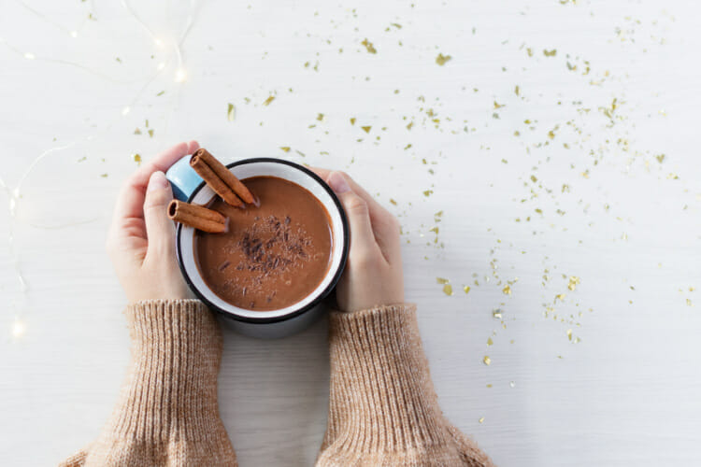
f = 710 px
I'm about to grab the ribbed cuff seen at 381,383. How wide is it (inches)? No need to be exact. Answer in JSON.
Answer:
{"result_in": 2}
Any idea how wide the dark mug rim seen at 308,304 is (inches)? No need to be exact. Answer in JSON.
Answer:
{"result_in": 3}
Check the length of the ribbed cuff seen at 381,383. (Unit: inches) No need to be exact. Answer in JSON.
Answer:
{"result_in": 3}
